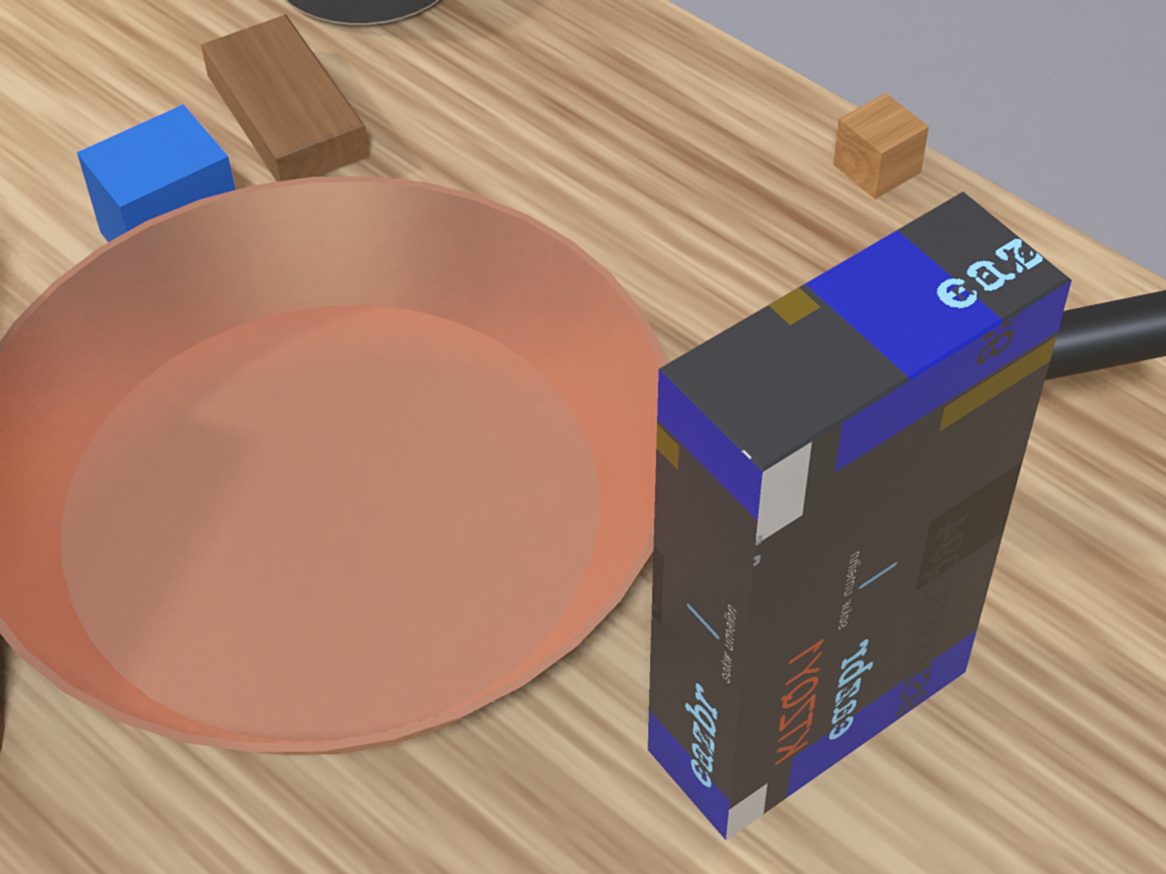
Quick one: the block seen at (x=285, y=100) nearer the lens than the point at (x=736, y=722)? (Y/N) N
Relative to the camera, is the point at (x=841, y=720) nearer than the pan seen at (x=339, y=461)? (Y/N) Y
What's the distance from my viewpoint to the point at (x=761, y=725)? Approximately 556 millimeters
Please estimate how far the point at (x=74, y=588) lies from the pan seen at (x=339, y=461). Approximately 100 millimeters
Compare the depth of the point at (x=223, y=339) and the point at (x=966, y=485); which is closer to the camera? The point at (x=966, y=485)
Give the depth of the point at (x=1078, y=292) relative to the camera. Approximately 739 millimeters
